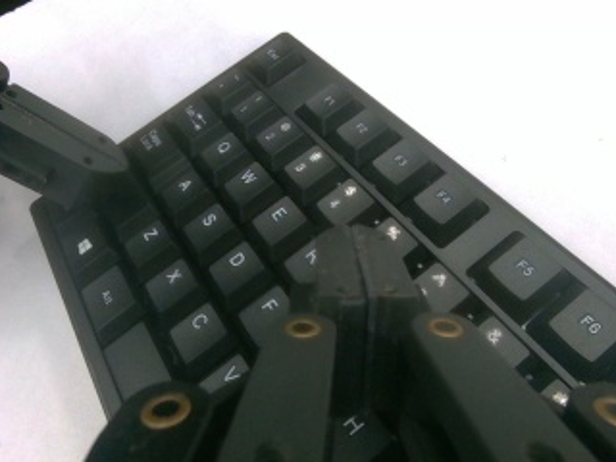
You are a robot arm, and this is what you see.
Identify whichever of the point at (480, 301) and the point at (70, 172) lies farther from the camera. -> the point at (70, 172)
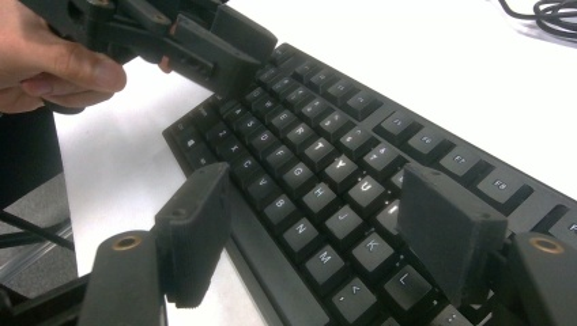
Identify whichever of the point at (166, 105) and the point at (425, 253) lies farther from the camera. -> the point at (166, 105)
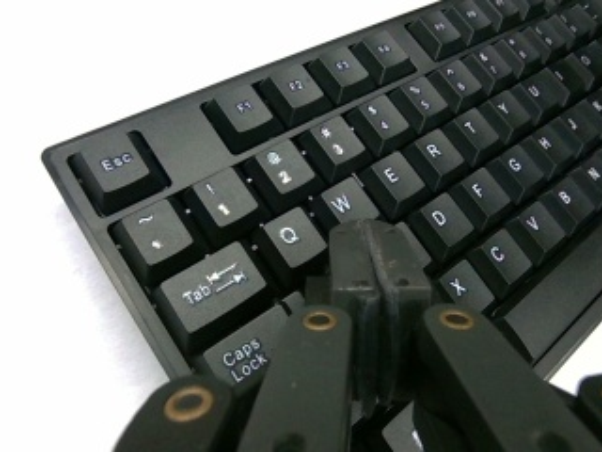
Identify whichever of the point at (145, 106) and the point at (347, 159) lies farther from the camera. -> the point at (145, 106)
